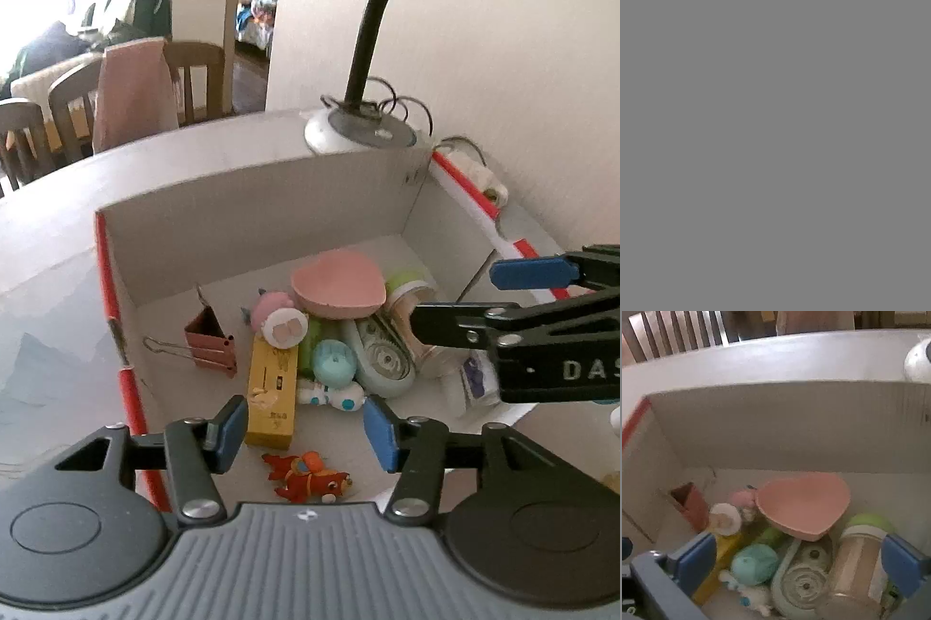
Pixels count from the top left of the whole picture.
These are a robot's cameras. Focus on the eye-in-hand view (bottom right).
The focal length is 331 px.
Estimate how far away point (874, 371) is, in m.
0.427
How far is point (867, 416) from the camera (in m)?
0.266
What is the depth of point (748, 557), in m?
0.238
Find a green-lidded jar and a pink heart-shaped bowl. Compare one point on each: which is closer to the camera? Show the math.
Green-lidded jar: at (861, 571), depth ~ 21.1 cm
Pink heart-shaped bowl: at (803, 505), depth ~ 25.6 cm
Depths: 21.1 < 25.6
Closer to the camera: green-lidded jar
